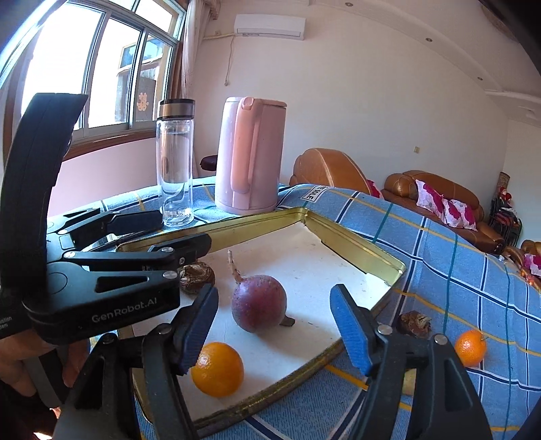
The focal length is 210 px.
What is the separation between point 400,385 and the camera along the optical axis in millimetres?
43

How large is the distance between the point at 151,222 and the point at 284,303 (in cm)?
14.1

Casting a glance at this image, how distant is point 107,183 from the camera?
1.025 meters

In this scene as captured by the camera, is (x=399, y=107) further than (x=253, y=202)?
Yes

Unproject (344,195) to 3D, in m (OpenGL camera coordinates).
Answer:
(0.145, 0.076, -0.402)

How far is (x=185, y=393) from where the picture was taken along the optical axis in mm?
108

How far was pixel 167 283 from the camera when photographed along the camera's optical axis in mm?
85

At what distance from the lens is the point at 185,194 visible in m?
0.328

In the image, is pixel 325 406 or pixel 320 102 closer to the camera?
pixel 325 406

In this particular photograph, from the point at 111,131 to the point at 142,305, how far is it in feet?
5.361

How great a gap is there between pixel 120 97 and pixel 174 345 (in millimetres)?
1832

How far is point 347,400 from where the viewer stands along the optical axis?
0.118 metres

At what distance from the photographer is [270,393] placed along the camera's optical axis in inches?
3.65

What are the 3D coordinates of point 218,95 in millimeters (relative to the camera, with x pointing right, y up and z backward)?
(-635, 1607, -1994)

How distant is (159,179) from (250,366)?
30.8cm

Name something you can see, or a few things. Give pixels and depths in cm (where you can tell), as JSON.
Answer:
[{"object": "purple fruit", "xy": [259, 303], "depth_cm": 14.8}, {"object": "orange", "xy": [218, 369], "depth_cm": 10.5}, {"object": "gold-rimmed tray", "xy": [357, 240], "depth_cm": 26.9}, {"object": "checked cloth", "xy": [456, 264]}]

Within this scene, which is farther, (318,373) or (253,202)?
(253,202)

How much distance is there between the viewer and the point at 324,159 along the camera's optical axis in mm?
1291
